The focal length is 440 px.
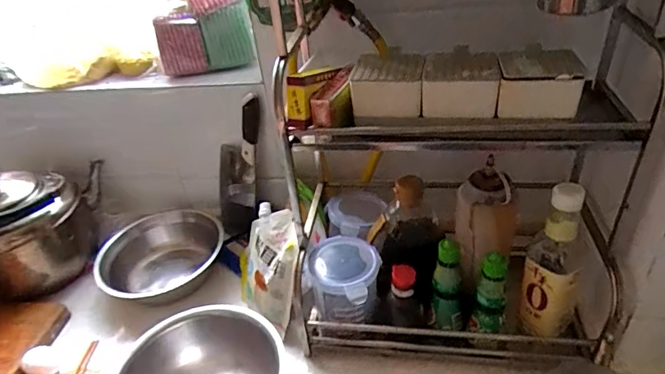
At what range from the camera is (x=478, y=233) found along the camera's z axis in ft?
1.919

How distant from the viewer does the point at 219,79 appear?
0.775 m

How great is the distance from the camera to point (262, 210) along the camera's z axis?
0.727 meters

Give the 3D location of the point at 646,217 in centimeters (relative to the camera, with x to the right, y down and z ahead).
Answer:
(33.8, 3.2, 47.5)

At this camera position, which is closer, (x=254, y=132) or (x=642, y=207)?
(x=642, y=207)

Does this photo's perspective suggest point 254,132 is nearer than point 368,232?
No

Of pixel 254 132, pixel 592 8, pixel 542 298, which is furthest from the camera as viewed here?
pixel 254 132

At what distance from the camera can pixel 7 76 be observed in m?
0.836

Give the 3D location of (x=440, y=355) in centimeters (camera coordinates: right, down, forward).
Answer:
(15.3, 23.7, 62.1)

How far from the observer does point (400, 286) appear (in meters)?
0.603

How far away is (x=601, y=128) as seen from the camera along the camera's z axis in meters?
0.457

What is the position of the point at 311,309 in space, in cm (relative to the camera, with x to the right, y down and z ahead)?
(-3.5, 19.9, 71.7)

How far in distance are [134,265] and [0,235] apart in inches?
8.67

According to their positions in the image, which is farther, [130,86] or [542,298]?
[130,86]

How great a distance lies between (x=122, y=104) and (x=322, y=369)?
0.617 metres

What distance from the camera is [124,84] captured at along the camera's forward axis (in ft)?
2.618

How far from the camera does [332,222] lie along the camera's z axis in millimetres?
697

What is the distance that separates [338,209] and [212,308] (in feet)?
0.799

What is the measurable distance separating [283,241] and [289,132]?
22.6 centimetres

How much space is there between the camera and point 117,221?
2.897 feet

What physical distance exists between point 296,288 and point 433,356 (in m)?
0.217

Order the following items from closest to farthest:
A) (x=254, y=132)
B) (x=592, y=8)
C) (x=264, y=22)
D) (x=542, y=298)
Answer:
(x=592, y=8), (x=542, y=298), (x=264, y=22), (x=254, y=132)

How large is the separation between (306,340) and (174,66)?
55.5 centimetres
